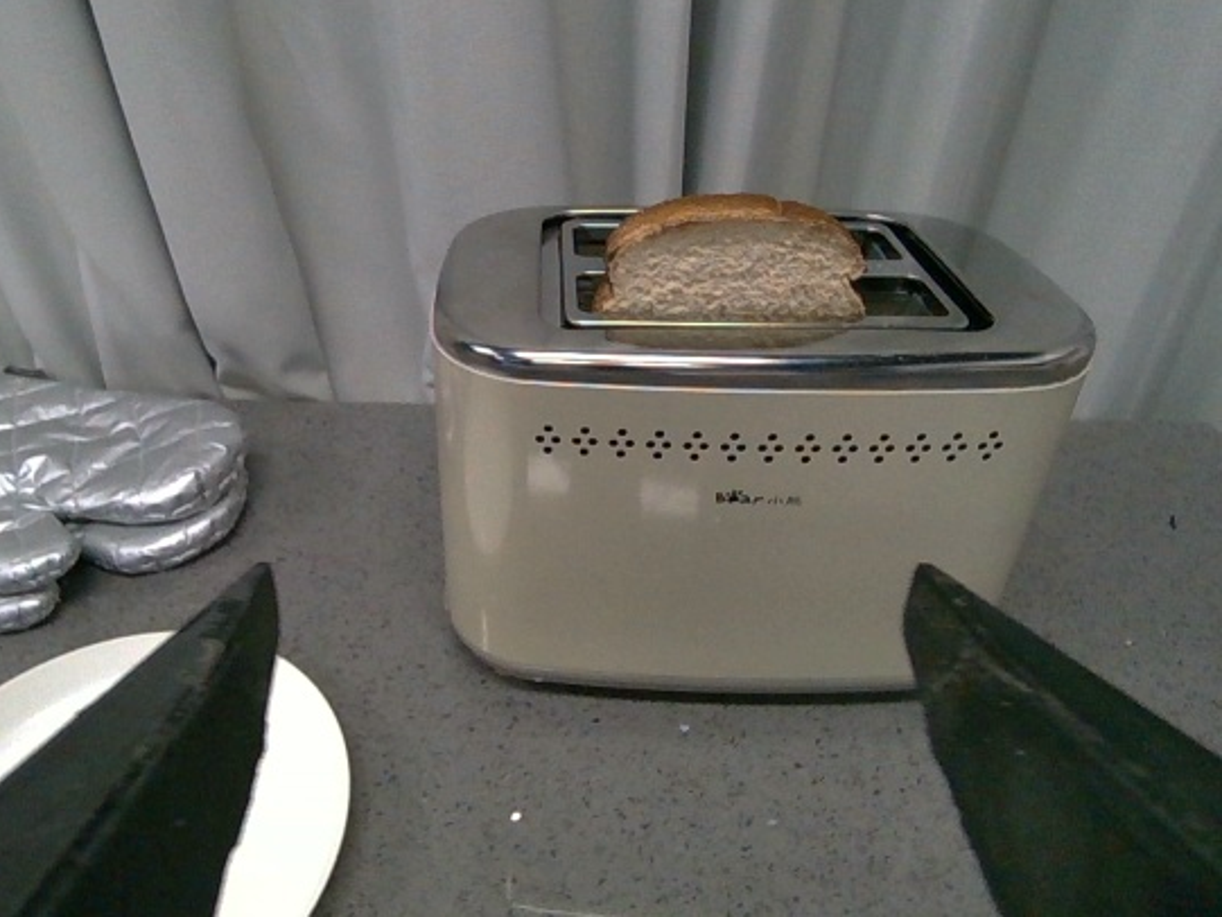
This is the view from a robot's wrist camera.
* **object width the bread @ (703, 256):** 47 millimetres
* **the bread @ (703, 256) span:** 93 millimetres
